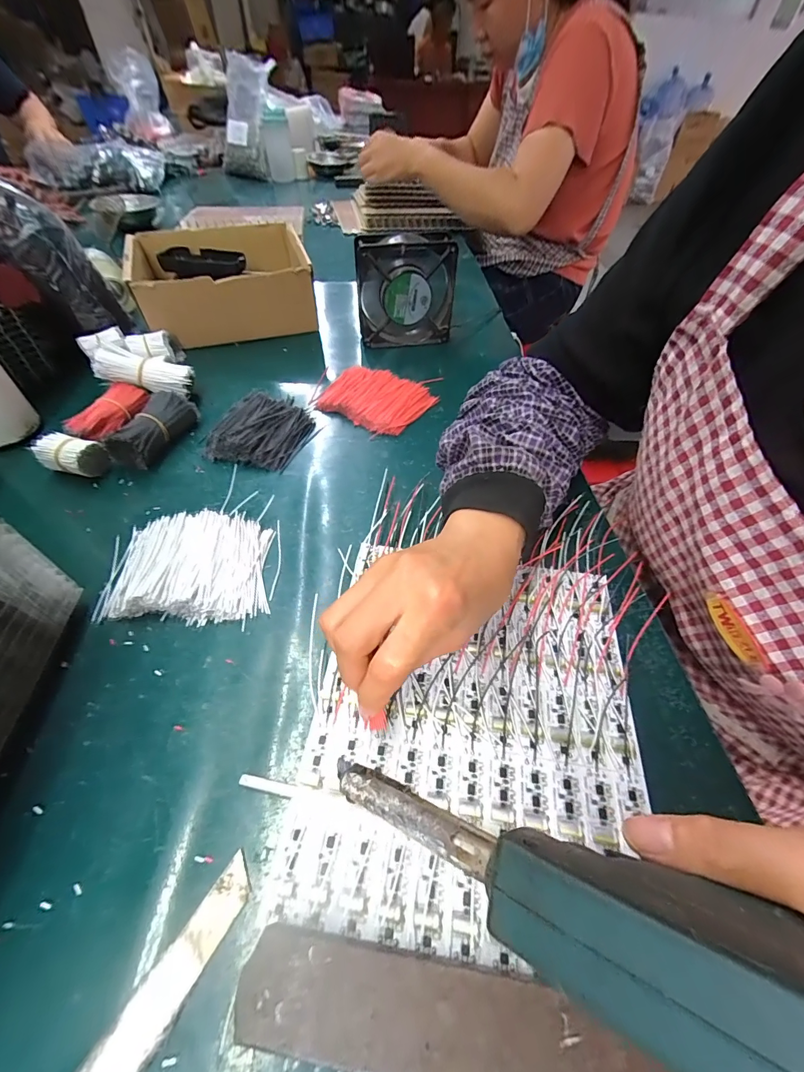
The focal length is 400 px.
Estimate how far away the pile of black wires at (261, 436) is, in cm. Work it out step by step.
Edge pixels: (210, 432), (314, 432)
Actual span: about 10.9 cm
Apparent span = 314 - 210 = 104 px
Distance from the camera = focal length * actual span / apparent span = 400 * 10.9 / 104 = 41.9 cm
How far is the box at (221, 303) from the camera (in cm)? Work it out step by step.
Edge pixels: (126, 285), (312, 266)
Actual span: about 26.3 cm
Apparent span = sqrt((312 - 126)^2 + (285 - 266)^2) = 187 px
Distance from the camera = focal length * actual span / apparent span = 400 * 26.3 / 187 = 56.3 cm
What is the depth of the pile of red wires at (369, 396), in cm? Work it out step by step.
Edge pixels: (315, 408), (438, 399)
Actual span: about 14.4 cm
Apparent span = sqrt((438 - 315)^2 + (408 - 399)^2) = 123 px
Distance from the camera = focal length * actual span / apparent span = 400 * 14.4 / 123 = 46.8 cm
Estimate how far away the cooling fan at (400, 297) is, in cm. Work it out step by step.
Edge pixels: (406, 233), (406, 347)
Actual span: about 14.4 cm
Apparent span = 347 - 233 = 114 px
Distance from the camera = focal length * actual span / apparent span = 400 * 14.4 / 114 = 50.5 cm
